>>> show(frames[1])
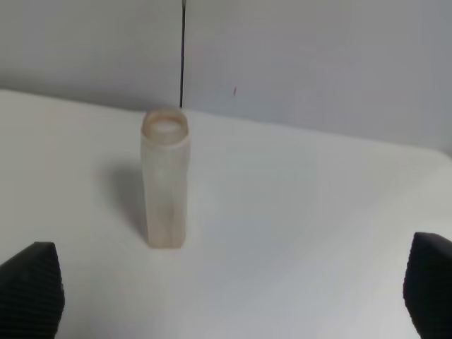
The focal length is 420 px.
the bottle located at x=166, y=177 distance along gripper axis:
23.4 cm
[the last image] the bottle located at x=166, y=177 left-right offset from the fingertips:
5.3 cm to the left
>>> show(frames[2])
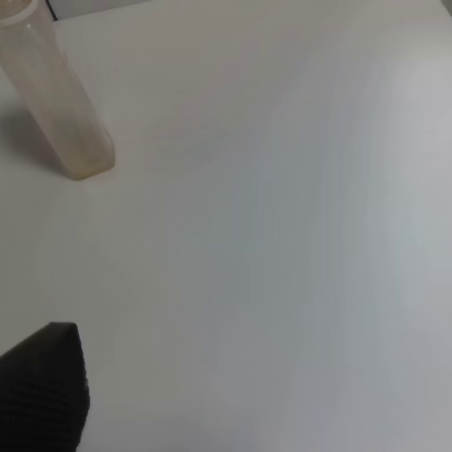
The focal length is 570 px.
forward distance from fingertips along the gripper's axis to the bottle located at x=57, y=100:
33.7 cm
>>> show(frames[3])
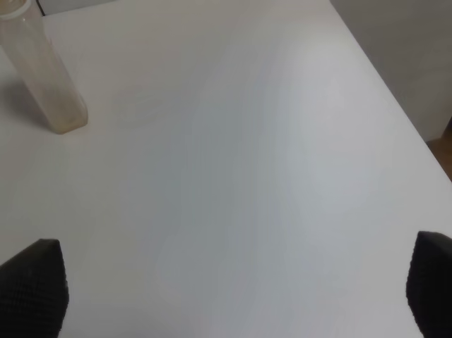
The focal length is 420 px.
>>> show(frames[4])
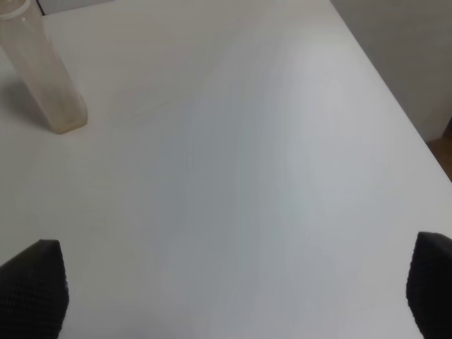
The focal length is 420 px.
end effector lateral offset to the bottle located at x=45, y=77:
18.3 cm to the left
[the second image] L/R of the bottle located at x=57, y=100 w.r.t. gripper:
left
